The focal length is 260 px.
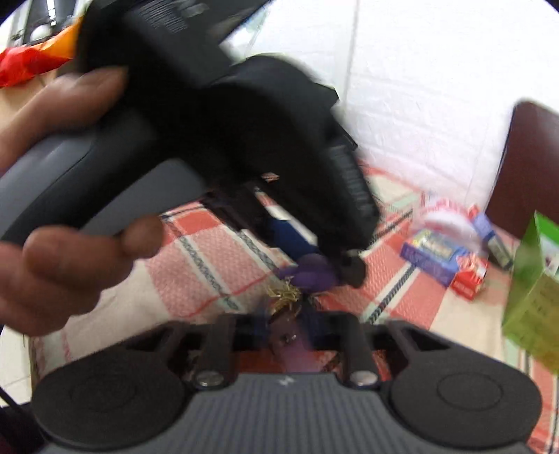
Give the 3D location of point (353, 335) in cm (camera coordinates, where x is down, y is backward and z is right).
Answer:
(3.1, -7.9, 2.2)

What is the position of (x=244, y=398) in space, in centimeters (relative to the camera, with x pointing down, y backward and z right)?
(3.5, -4.9, -0.9)

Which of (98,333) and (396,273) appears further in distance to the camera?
(396,273)

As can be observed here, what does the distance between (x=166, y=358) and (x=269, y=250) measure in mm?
169

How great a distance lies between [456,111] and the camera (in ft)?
1.22

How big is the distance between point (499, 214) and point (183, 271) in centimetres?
51.2

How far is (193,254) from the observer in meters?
0.20

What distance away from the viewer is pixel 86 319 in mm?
126

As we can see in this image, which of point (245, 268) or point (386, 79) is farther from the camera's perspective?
point (386, 79)

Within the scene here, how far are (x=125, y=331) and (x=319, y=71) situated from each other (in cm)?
67.6

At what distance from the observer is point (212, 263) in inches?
7.81

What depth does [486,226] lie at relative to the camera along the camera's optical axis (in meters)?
0.26

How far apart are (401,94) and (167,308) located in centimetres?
55.6

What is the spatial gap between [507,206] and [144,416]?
0.54 metres

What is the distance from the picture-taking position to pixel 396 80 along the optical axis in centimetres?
43.7

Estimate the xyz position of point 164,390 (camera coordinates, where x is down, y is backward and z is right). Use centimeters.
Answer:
(3.4, -4.8, -2.8)

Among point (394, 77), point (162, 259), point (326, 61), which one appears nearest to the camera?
point (162, 259)

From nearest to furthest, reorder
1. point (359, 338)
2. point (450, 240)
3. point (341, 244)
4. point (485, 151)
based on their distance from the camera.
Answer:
1. point (359, 338)
2. point (341, 244)
3. point (450, 240)
4. point (485, 151)

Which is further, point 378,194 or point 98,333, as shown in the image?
point 378,194

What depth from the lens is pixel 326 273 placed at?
14.6cm

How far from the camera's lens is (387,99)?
469 mm

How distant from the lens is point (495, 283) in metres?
0.23

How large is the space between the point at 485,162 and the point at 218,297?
500 mm
